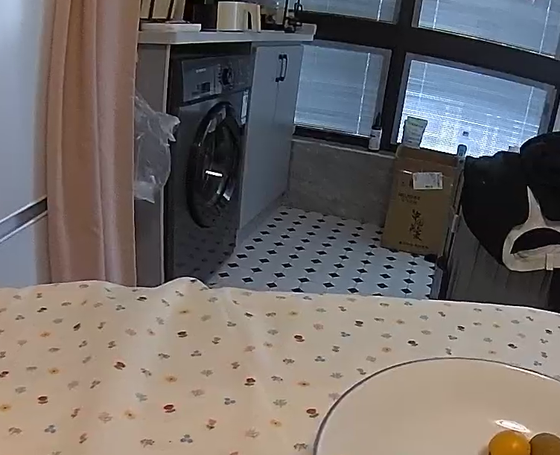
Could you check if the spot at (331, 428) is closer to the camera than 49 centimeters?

Yes.

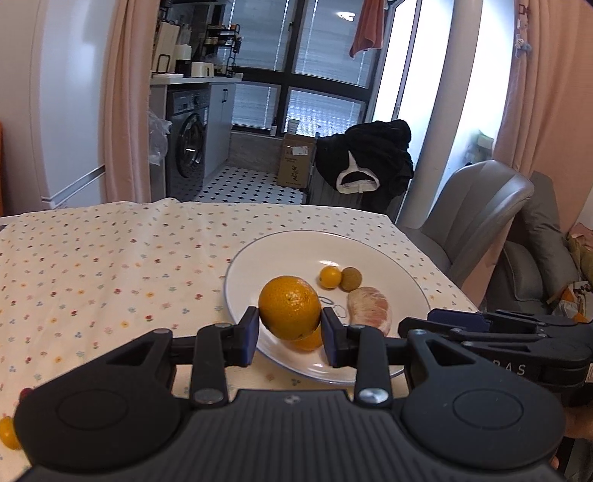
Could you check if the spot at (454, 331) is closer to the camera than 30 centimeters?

Yes.

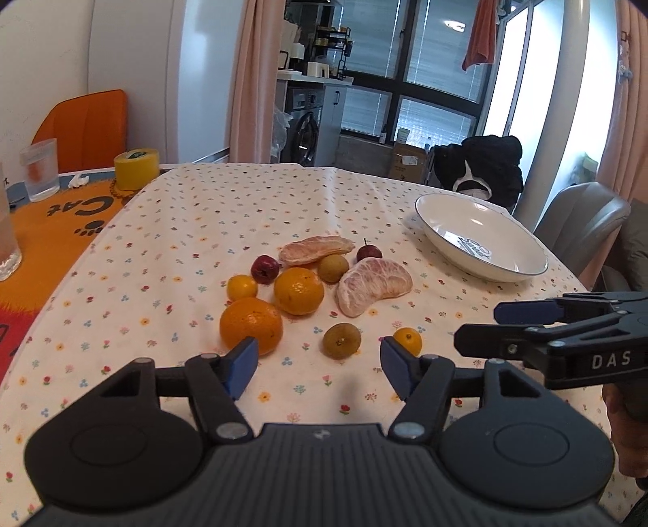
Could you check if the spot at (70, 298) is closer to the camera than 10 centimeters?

No.

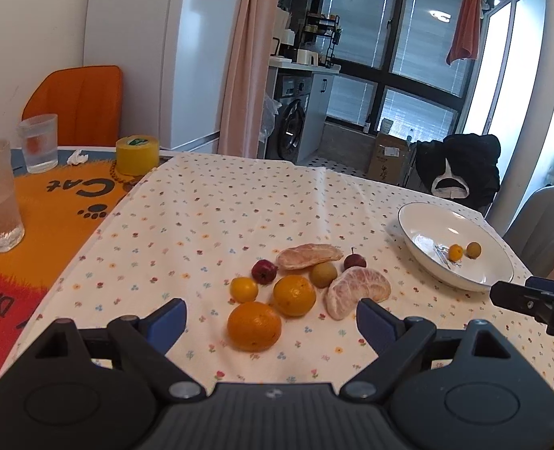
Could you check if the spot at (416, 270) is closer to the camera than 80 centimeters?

Yes.

